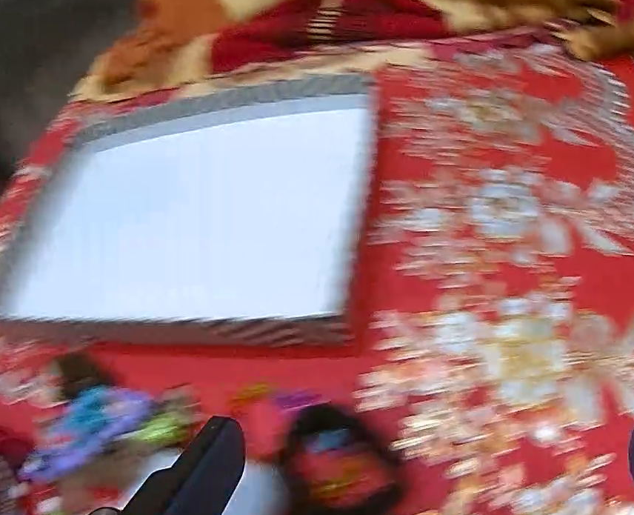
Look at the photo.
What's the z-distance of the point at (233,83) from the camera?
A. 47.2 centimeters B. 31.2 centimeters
A.
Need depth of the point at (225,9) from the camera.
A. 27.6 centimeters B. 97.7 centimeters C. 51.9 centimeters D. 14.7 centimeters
C.
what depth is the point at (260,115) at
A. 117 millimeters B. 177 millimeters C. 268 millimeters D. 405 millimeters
D.
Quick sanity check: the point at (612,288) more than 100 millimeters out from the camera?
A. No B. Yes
B.
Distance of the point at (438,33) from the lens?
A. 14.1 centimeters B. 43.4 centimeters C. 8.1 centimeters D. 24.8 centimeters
B.
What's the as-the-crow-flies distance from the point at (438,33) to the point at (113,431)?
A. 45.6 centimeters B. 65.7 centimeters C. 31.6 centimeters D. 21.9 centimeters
A.
